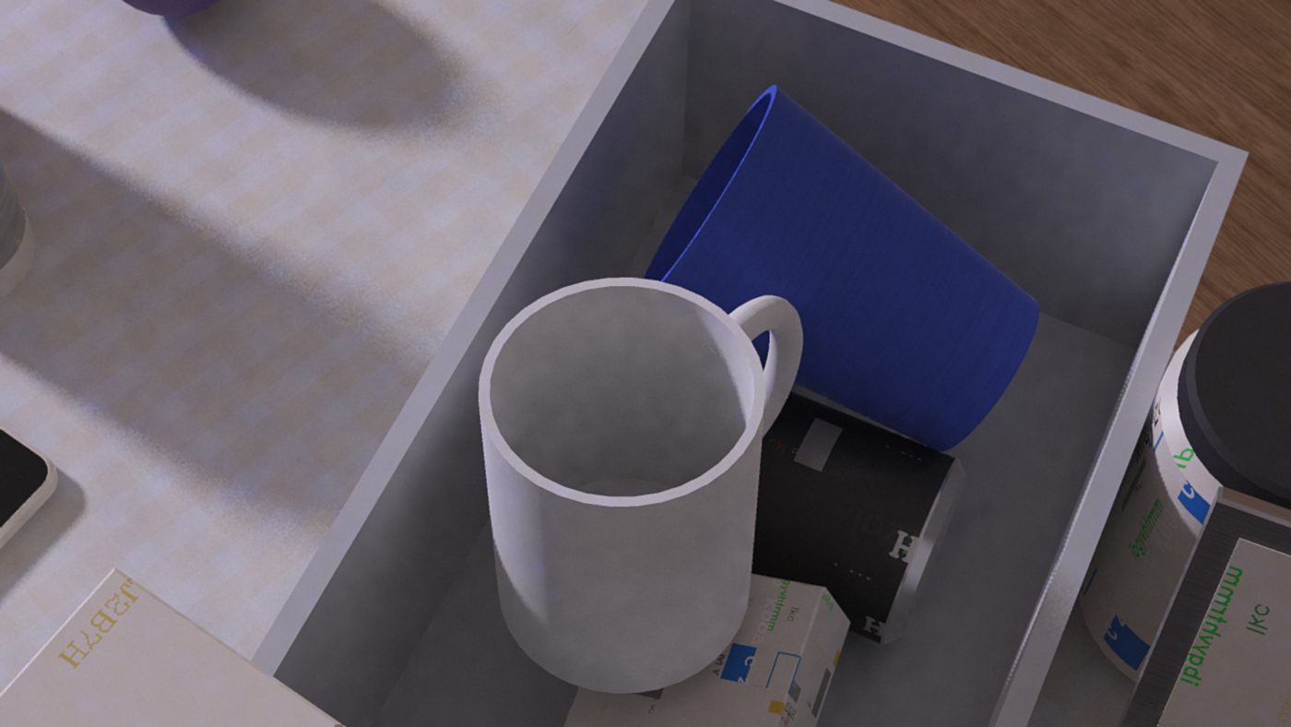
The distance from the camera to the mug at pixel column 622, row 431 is 25 inches.
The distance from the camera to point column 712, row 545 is 22 inches.
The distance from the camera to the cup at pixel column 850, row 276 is 25 inches.
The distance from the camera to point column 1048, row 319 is 30 inches.
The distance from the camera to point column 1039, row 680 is 22 inches.
